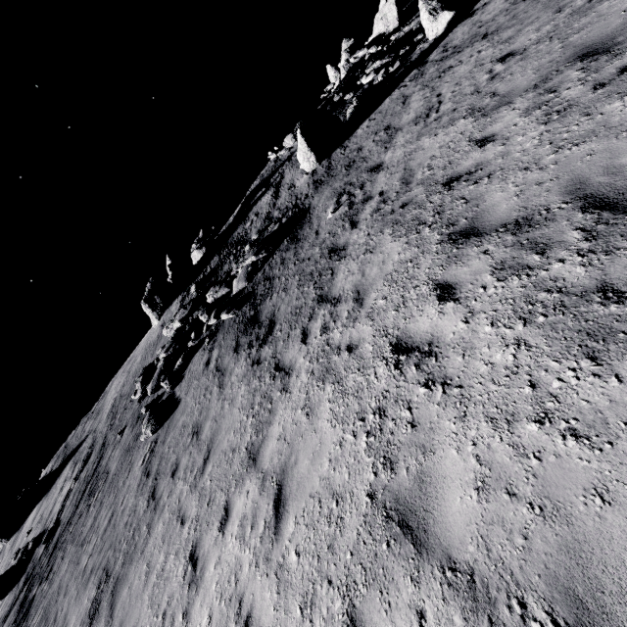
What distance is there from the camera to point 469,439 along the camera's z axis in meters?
3.06

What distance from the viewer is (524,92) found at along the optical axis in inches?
252

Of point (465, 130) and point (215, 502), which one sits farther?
point (465, 130)

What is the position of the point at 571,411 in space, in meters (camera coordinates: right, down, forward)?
(2.07, 0.79, 2.52)

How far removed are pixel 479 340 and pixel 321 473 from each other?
2831mm

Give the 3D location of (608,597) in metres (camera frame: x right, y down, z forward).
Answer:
(1.74, 1.67, 1.84)

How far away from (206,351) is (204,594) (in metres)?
9.01

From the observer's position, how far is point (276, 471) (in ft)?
18.1

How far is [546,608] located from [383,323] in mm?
3841

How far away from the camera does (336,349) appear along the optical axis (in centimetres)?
630

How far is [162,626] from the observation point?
569 centimetres

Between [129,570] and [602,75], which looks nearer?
[602,75]

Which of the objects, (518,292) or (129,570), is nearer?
(518,292)

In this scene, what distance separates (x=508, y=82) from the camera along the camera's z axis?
728 cm

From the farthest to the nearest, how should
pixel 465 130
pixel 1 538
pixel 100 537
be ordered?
1. pixel 1 538
2. pixel 100 537
3. pixel 465 130

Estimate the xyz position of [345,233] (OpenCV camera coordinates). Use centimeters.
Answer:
(102, -255, 1001)

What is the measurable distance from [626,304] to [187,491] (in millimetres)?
9198

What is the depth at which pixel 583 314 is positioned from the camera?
2.89 meters

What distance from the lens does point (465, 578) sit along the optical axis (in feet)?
8.02

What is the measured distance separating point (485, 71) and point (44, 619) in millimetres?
21777

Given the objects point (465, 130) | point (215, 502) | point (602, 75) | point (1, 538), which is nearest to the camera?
point (602, 75)

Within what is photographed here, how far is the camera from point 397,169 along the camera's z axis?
31.8 ft

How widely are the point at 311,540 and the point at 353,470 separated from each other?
0.99 meters
